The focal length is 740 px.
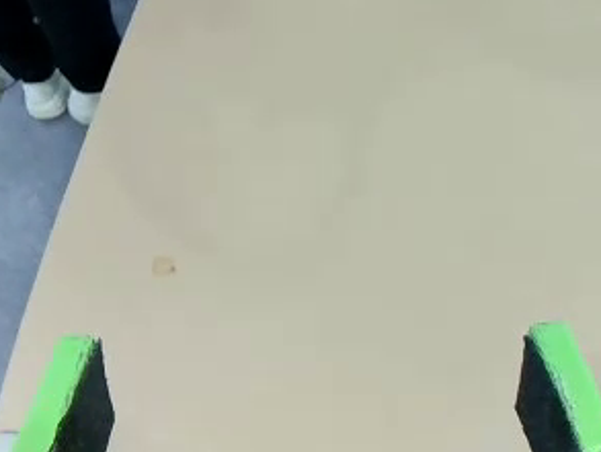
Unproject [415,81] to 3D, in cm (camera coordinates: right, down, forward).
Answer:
(9.8, -12.2, 62.1)

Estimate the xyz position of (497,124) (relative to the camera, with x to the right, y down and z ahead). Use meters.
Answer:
(0.164, -0.083, 0.602)

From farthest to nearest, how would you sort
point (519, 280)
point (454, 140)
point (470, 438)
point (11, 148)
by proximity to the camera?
point (11, 148) > point (454, 140) > point (519, 280) > point (470, 438)

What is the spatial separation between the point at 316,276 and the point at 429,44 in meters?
0.231

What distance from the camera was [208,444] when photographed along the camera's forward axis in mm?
526

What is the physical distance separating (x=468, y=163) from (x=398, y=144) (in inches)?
2.32

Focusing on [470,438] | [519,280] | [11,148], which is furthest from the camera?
[11,148]

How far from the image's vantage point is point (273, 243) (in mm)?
578

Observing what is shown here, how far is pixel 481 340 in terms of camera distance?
538 mm

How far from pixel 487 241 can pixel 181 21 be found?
0.338m

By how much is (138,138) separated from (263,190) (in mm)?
120

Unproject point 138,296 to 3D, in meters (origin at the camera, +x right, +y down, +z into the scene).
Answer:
(-0.126, 0.056, 0.570)

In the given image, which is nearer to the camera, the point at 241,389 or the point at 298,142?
the point at 241,389

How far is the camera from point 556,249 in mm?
559

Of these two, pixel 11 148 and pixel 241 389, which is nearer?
pixel 241 389

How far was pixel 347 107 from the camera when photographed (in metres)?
0.617

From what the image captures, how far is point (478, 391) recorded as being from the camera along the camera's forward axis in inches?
20.66

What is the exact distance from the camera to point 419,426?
1.703 ft

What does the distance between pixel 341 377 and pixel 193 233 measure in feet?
0.530

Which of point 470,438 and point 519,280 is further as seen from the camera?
point 519,280

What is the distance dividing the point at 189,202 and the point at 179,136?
62mm

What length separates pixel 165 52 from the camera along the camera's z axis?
651 mm

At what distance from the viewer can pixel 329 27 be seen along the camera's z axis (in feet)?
2.121
